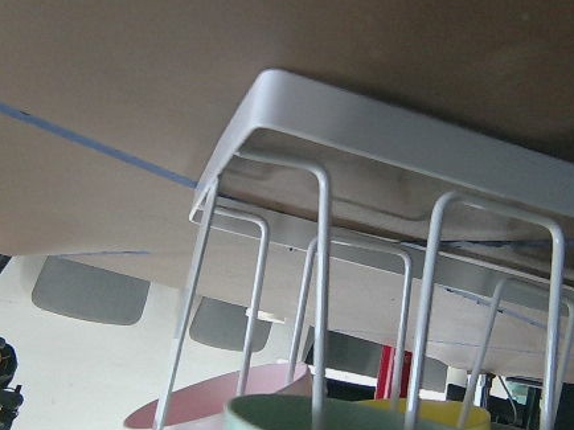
> Which sits in front relative to the camera, the spot at pixel (509, 101) or the spot at pixel (146, 241)?
The spot at pixel (509, 101)
> how far away is the spot at pixel (270, 7) from the camera in this shot
Use millimetres.
About 119mm
> Find the depth of the spot at pixel (140, 25). Use millimetres.
About 136mm
> Tell me how far into the scene the spot at pixel (557, 252) sits, measured from the camera. Use millimetres.
About 186mm
> Depth estimate for the spot at pixel (380, 134), please. Use millimetres.
About 145mm
> camera to the spot at pixel (32, 62) distance pls
Use millimetres.
About 167mm
